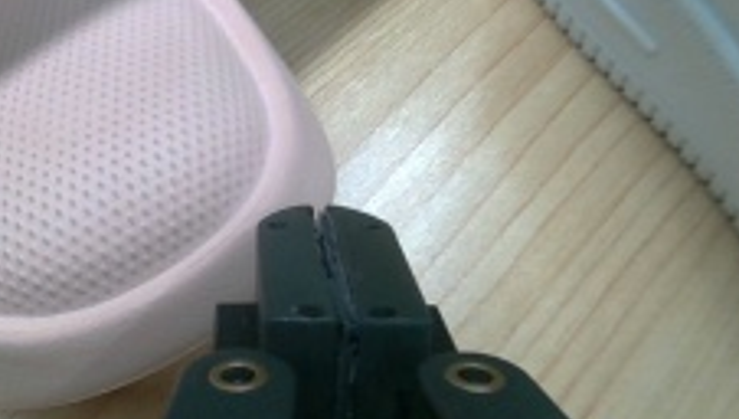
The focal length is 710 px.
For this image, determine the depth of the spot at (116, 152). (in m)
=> 0.11 meters
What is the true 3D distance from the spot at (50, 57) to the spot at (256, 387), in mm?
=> 81 millimeters
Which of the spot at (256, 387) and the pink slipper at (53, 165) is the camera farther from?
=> the pink slipper at (53, 165)
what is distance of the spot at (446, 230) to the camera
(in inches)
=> 6 inches
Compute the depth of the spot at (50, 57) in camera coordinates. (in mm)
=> 122 millimeters
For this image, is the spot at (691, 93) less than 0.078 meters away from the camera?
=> no
